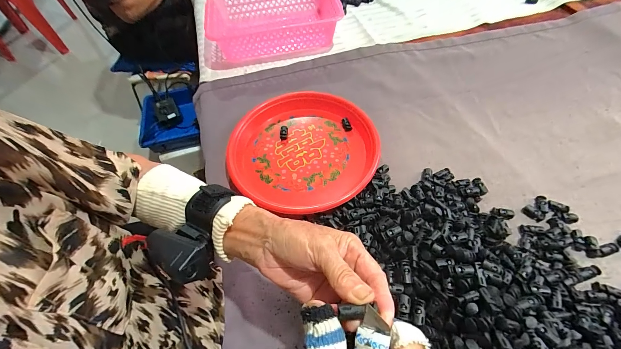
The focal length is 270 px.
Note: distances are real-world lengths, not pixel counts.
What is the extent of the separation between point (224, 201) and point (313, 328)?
0.149 m

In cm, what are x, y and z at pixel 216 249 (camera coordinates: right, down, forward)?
(-9.1, 7.2, 26.5)

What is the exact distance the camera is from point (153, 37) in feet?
3.126

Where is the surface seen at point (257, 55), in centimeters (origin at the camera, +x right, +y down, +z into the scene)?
(-12.8, -28.8, 66.0)

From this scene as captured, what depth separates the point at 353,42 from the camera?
2.232 feet

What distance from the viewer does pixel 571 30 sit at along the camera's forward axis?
0.658m

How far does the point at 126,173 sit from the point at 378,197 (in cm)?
32.2

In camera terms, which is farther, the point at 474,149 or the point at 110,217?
the point at 474,149

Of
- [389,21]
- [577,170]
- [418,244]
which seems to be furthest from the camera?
[389,21]

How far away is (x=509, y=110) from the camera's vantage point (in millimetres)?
527

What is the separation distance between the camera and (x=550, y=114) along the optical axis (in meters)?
0.524

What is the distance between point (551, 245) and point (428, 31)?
22.07 inches

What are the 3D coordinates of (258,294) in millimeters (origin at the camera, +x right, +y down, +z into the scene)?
(-70, 162, 369)

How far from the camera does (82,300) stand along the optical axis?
210mm

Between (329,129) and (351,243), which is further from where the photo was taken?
(329,129)

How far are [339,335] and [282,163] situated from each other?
13.21 inches

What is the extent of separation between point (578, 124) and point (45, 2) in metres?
2.641

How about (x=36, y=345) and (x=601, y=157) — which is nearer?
(x=36, y=345)

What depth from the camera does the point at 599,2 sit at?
0.694 metres

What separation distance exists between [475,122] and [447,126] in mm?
56

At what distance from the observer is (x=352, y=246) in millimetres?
229

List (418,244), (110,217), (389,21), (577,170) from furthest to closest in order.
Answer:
(389,21) → (577,170) → (418,244) → (110,217)

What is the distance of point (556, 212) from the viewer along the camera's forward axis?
1.313 feet
